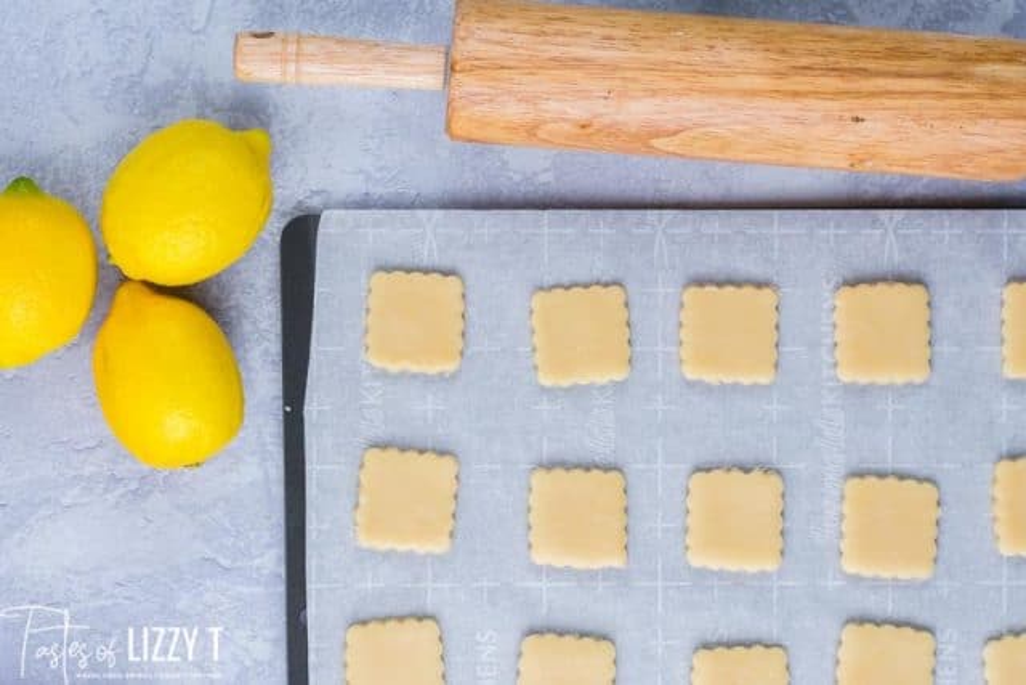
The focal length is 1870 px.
- How wide is the rolling pin handle at pixel (337,61) from the gripper's point of view, in metres? Round it.
- Roughly 0.02 meters.
- Is the width of the yellow lemon at pixel (165,379) above 0.15 meters?
- No.
- Work out how far the square cookie dough cutout at pixel (735,520) is from the camera's viewpoint. (in metres) Round it.
- Somewhere near 0.85 meters.
